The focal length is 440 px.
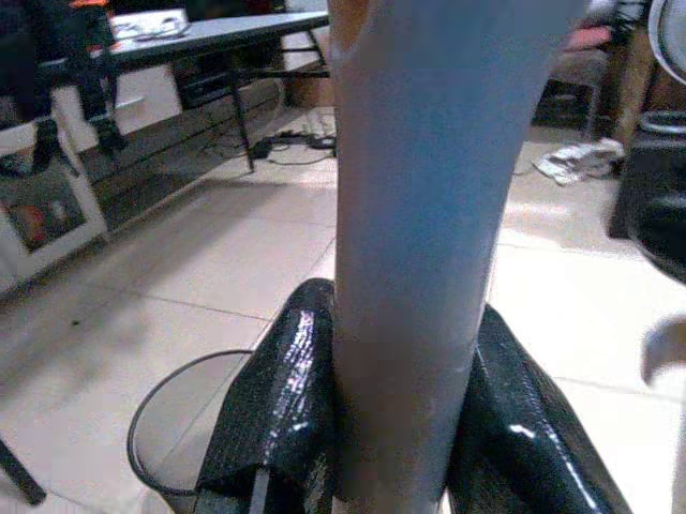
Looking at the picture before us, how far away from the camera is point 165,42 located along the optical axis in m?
0.82

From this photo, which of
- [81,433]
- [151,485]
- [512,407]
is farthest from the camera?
[81,433]

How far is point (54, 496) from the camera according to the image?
74.4 centimetres

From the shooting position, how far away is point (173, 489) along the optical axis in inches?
21.39

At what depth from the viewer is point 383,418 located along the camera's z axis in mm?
59

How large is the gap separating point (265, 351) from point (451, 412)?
0.095 ft

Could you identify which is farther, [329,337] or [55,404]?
[55,404]

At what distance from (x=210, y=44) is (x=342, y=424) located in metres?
0.96

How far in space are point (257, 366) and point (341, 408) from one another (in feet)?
0.04

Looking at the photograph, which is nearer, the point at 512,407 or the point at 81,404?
the point at 512,407

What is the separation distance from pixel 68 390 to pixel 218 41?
780 mm

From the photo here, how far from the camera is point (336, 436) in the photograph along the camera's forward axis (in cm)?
6.0

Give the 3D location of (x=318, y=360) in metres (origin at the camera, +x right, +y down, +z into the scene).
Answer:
(-0.004, 0.014, 0.062)

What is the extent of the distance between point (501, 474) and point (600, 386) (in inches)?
35.85

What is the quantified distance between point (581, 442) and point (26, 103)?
70.0 centimetres

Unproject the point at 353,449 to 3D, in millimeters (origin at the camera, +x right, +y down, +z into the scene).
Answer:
(1, 28, 65)

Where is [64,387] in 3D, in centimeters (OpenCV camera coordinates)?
(-58.2, 26.8, 90.9)

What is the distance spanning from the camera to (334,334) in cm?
6.2

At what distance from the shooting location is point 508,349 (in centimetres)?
6.4

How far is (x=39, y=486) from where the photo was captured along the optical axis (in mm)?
742

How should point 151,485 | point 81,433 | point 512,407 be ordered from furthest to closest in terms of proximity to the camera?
1. point 81,433
2. point 151,485
3. point 512,407

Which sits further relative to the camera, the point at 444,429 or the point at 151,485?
the point at 151,485

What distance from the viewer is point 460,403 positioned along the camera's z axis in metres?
0.06
